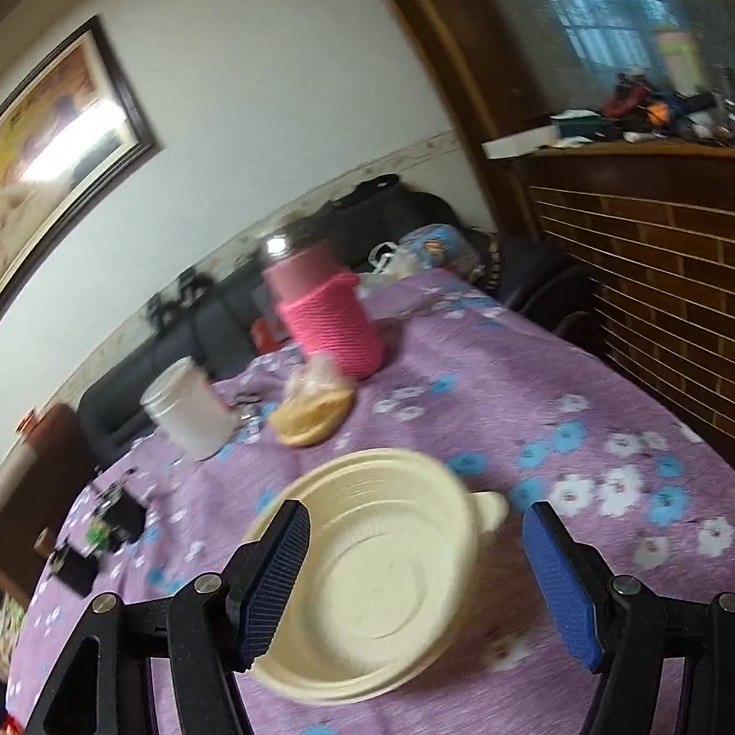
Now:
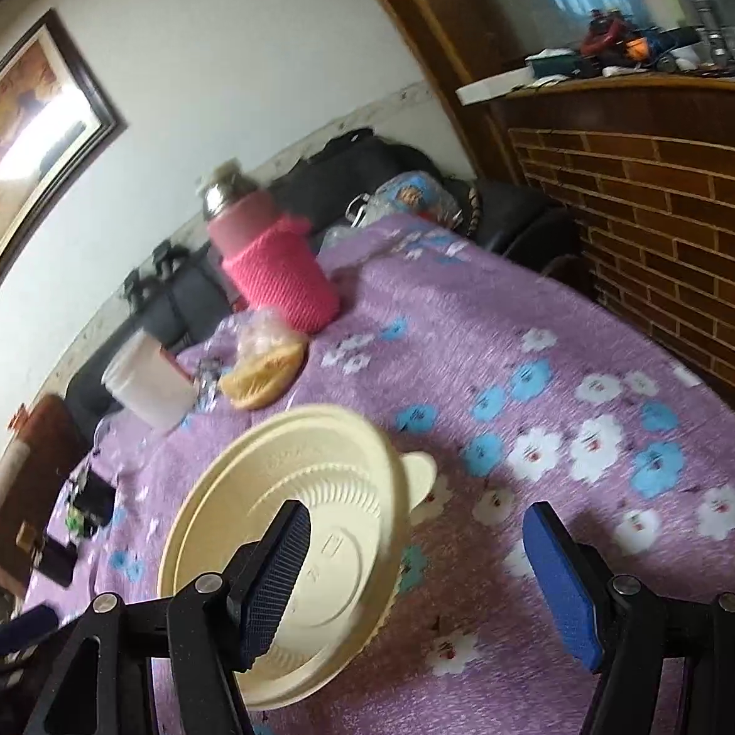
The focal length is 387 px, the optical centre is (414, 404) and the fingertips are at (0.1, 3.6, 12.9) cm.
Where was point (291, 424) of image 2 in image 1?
[360, 464]
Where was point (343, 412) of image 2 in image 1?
[414, 455]
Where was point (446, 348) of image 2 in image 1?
[495, 405]
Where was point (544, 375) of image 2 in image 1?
[579, 433]
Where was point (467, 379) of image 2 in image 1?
[514, 433]
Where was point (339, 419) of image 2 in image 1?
[410, 461]
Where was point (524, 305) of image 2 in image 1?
[562, 372]
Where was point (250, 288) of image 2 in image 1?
[304, 334]
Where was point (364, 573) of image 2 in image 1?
[430, 592]
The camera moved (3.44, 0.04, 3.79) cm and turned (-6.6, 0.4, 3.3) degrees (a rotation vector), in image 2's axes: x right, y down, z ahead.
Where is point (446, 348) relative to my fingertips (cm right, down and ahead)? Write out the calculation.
Same point in image 1: (495, 405)
Lens distortion: small
Without the rotation = (495, 405) rotated by (6.6, -0.4, -3.3) degrees = (491, 356)
Parallax in x = 491 − 446 = 45 px
Pixels from centre = 491 − 414 = 77 px
Depth = (focal length × move right − pixels from centre × move ahead) / parallax = (387 × 3.44 − 77 × 3.79) / 45 = (1331.28 − 291.83) / 45 = 1039.45 / 45 = 23.1 cm
Right of the camera = (x − centre x) × depth / focal length = (446 − 414) × 23.1 / 387 = 1.9 cm
Down from the camera = (y − centre y) × depth / focal length = (348 − 404) × 23.1 / 387 = -3.3 cm
Offset = (right, down, depth) − fingertips = (1.9, -3.3, 23.1) − (0.1, 3.6, 12.9) = (1.8, -6.9, 10.2) cm
Between the fingers? no
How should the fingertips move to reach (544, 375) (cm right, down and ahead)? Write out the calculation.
Same point in image 1: (579, 433)
Lens distortion: too large to triangulate
Depth by eye ≈ 17.9 cm
Right of the camera ≈ 6.3 cm
Down from the camera ≈ -1.4 cm
Offset = (right, down, depth) − fingertips = (6.3, -1.4, 17.9) − (0.1, 3.6, 12.9) = (6.2, -5.0, 5.0) cm
Between the fingers? no
